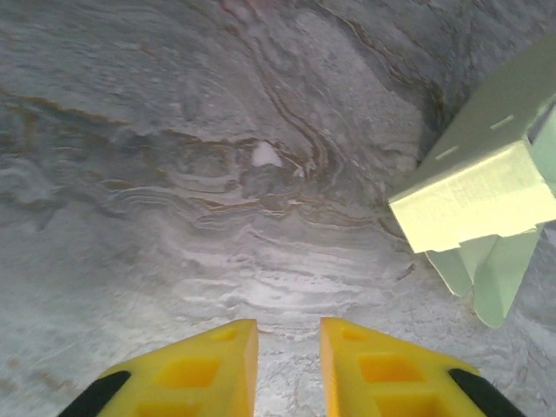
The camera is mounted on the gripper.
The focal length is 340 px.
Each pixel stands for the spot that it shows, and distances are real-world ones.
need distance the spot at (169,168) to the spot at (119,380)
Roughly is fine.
16 centimetres
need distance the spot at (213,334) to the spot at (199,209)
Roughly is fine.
13 centimetres
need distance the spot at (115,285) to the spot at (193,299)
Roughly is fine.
4 centimetres
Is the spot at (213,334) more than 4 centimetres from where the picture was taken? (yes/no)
yes
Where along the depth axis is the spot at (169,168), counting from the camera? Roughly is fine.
20 centimetres
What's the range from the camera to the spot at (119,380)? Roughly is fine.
6 centimetres
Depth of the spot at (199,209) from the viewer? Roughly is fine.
21 centimetres
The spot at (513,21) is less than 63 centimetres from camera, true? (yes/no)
yes
